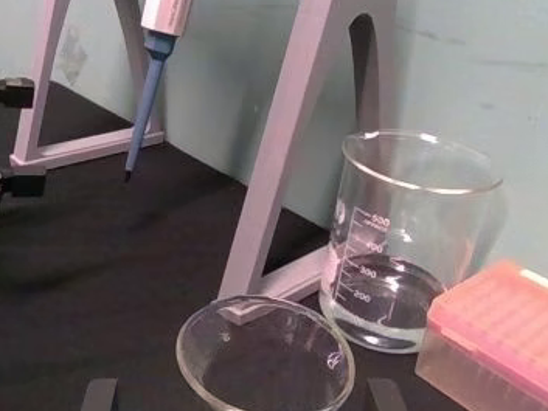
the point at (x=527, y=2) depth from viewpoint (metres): 0.373
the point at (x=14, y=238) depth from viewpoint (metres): 0.446
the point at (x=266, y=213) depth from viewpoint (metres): 0.366
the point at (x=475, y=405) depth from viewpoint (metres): 0.353
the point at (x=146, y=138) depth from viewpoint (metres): 0.633
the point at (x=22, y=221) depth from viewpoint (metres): 0.470
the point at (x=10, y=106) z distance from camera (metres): 0.371
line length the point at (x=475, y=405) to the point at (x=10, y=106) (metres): 0.329
